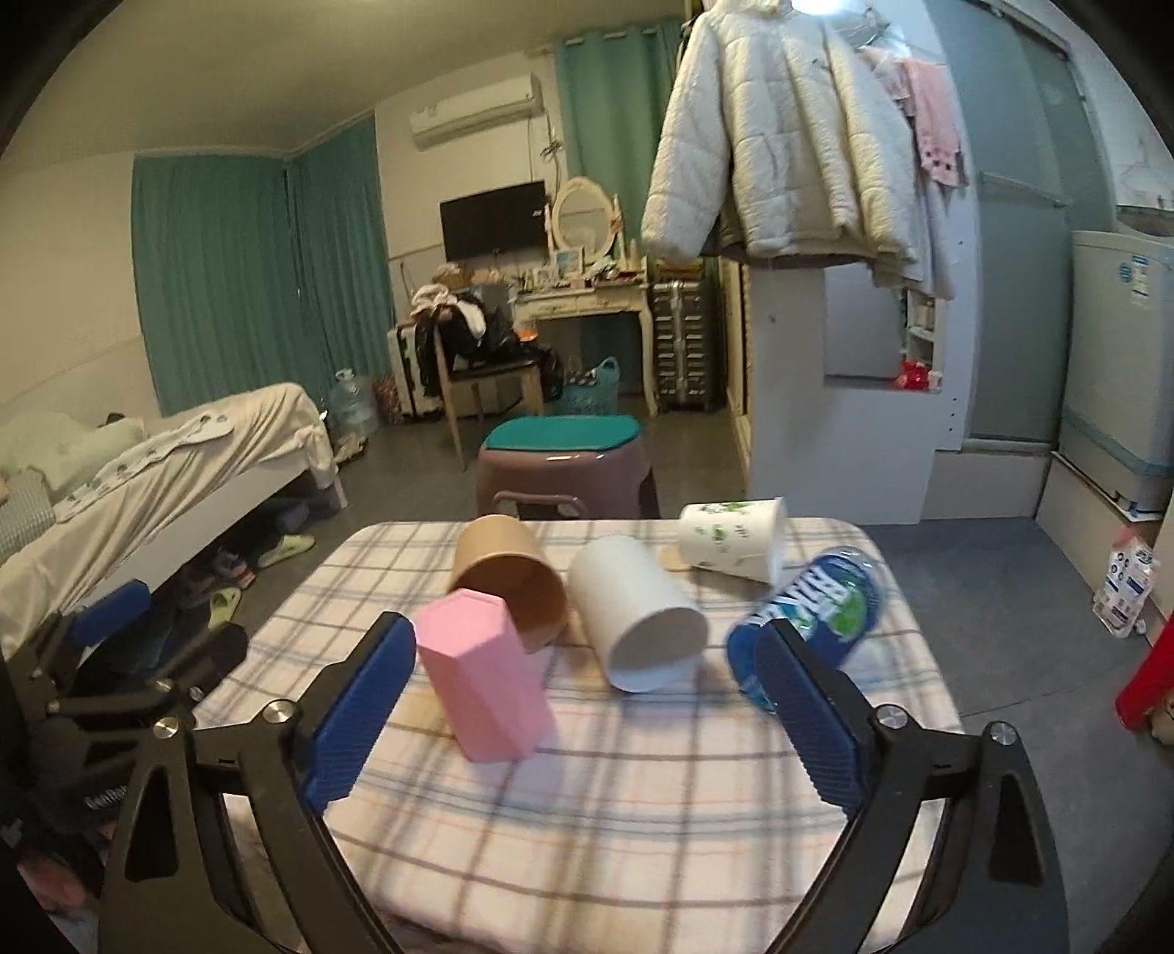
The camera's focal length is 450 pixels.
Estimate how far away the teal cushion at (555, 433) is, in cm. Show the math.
Real size ~ 31.0 cm
Opposite edges: (488, 435), (639, 432)
Apparent size = sqrt((639 - 488)**2 + (435 - 432)**2) = 151 px
Depth = focal length * real size / apparent size = 450 * 31.0 / 151 = 92.4 cm
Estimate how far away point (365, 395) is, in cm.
270.1
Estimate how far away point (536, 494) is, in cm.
80.8
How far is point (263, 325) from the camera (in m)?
2.661
